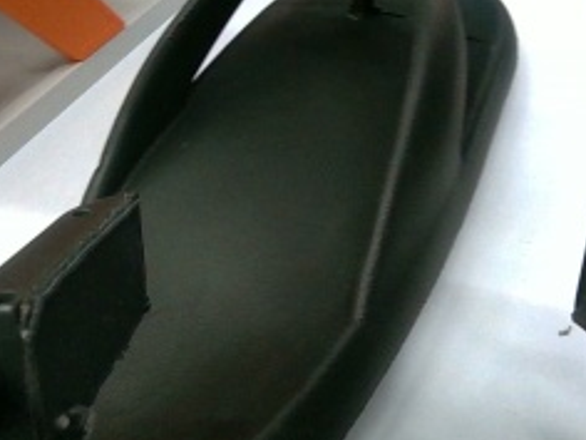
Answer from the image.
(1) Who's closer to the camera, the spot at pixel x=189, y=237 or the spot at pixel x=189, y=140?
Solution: the spot at pixel x=189, y=237
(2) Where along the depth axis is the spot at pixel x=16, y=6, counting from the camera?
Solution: 8.1in
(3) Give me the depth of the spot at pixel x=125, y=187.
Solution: 6.5in
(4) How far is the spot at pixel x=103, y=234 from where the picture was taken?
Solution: 3.1in
